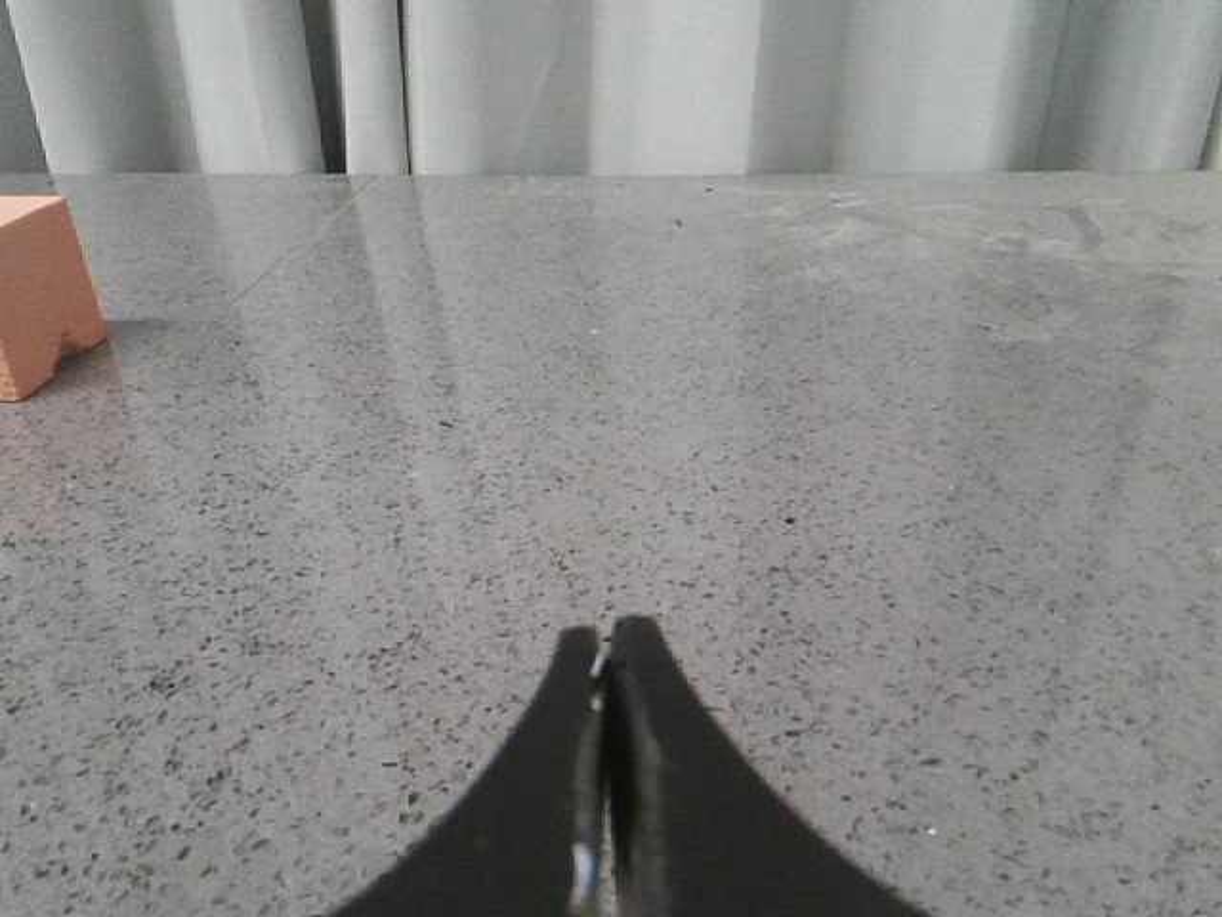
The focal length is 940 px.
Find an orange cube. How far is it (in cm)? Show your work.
Position in the image: (41, 291)
Edges: (54, 195), (54, 375)
Size in pixels = 375 − 195 = 180 px
Actual size ≈ 6.9 cm
Distance from the camera = focal length × actual size ÷ size in pixels = 940 × 6.9 ÷ 180 = 36.0 cm
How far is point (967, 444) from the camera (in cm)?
31.2
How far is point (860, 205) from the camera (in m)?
0.567
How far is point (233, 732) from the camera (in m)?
0.206
